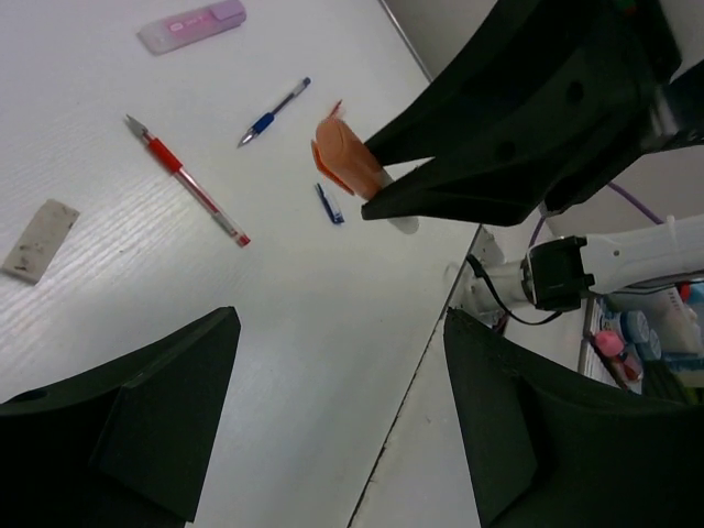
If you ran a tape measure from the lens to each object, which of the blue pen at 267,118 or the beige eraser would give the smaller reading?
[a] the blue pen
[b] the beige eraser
b
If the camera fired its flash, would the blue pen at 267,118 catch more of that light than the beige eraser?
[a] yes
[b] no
b
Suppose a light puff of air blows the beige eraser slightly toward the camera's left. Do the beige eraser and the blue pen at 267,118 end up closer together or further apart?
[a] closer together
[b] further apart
b
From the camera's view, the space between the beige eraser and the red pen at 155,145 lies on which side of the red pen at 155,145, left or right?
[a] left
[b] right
a
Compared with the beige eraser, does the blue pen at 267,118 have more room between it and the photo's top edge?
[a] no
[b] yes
a
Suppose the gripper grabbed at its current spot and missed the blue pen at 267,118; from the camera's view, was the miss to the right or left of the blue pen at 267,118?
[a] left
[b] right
b
